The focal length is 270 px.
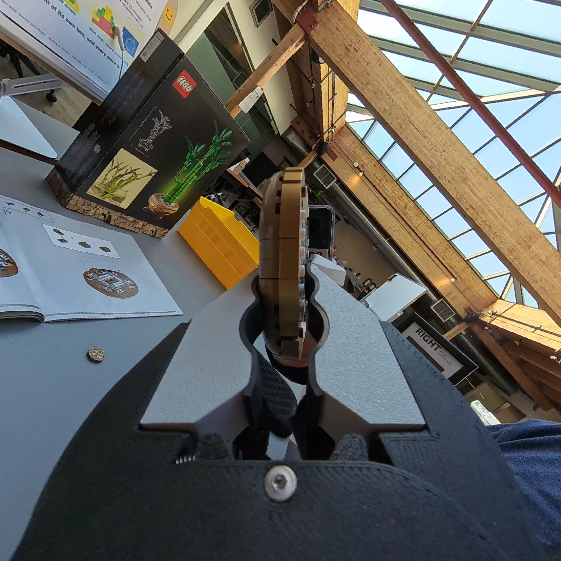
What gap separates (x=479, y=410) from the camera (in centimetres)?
417.7

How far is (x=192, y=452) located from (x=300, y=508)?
2.9 cm

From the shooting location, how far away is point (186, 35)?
175.49 inches

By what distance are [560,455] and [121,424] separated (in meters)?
0.429

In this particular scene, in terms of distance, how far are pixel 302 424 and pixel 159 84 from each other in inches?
19.88

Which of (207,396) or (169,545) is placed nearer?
(169,545)

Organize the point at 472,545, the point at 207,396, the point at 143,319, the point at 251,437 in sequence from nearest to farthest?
the point at 472,545 → the point at 207,396 → the point at 251,437 → the point at 143,319

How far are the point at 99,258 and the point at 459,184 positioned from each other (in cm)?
487.8

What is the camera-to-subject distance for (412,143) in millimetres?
4135

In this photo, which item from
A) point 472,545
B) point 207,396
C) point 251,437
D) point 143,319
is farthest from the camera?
point 143,319

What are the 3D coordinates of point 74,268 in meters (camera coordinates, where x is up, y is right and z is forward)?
(0.012, -0.244, 0.333)

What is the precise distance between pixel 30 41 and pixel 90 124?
87mm

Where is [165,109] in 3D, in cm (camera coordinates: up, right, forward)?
(22.9, -15.4, 38.7)

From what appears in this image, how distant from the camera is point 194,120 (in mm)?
424

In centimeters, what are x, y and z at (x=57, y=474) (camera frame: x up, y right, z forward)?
(-4.0, -4.5, 5.5)

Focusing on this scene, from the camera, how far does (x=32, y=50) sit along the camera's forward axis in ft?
1.111

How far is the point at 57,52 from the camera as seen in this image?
14.40 inches

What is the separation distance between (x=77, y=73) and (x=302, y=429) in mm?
581

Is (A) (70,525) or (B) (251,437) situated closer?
(A) (70,525)

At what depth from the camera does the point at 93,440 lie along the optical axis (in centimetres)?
6.0

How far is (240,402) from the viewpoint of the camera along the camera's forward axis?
0.227 ft

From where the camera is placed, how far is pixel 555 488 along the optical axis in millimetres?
239
